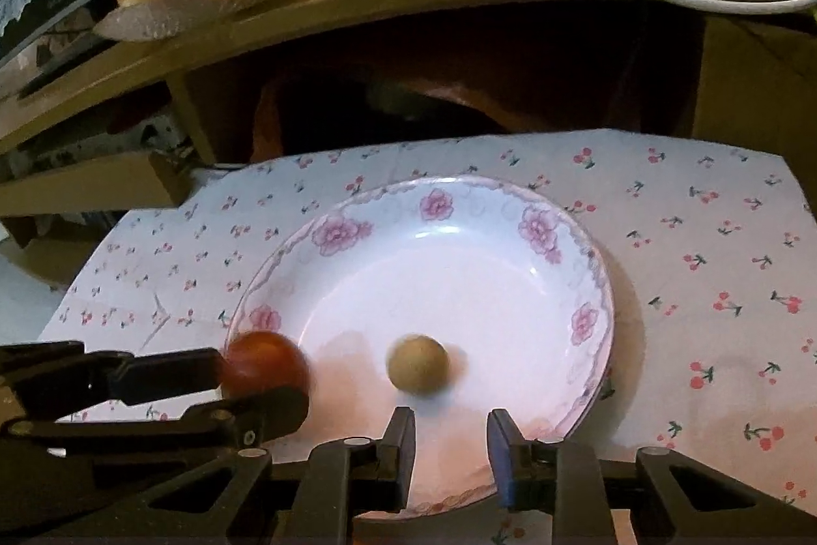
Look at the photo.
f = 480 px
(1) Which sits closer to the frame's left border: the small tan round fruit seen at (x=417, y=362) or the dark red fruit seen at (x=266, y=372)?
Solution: The dark red fruit.
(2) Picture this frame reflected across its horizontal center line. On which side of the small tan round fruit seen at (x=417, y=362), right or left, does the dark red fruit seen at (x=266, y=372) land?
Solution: Left.
